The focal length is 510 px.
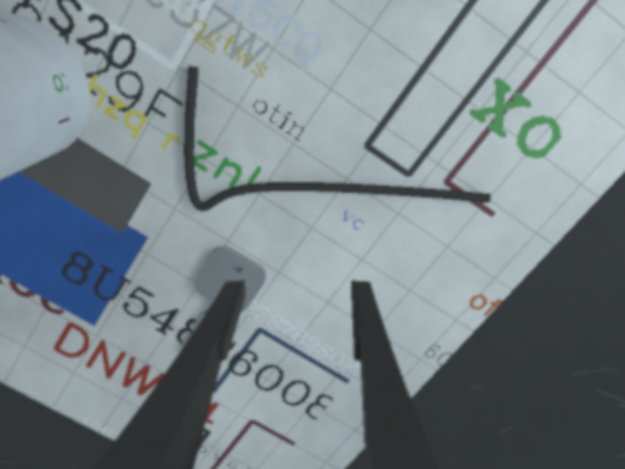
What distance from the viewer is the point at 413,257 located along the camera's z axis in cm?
21.6

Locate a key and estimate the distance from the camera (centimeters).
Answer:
(228, 270), 22.0 centimeters

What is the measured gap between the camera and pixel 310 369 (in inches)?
9.52

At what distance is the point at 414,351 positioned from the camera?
0.234 meters

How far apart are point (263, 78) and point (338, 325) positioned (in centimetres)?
11.1

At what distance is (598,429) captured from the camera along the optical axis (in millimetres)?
246

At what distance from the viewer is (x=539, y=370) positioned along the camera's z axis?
0.236m

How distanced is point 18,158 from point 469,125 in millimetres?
157

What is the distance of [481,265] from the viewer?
0.215 metres

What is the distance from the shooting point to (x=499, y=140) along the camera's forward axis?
0.194 metres

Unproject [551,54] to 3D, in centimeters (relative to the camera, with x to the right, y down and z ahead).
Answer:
(8.6, -6.5, 18.1)

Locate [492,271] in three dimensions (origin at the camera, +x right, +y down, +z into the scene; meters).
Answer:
(0.076, 0.016, 0.216)

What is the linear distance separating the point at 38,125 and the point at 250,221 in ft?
0.276

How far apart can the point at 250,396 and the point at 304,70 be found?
153mm

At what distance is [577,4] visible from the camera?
17.3cm
